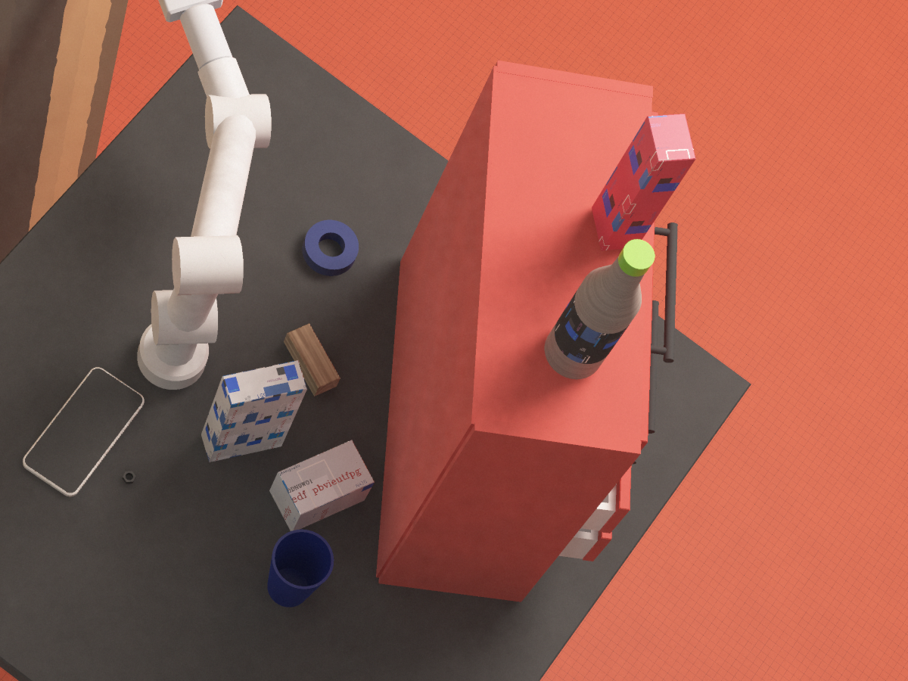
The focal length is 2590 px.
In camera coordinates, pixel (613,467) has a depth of 2.58 m.
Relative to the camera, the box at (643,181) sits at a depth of 2.49 m.
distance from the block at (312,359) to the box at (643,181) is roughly 0.65 m
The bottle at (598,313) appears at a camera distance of 2.43 m.
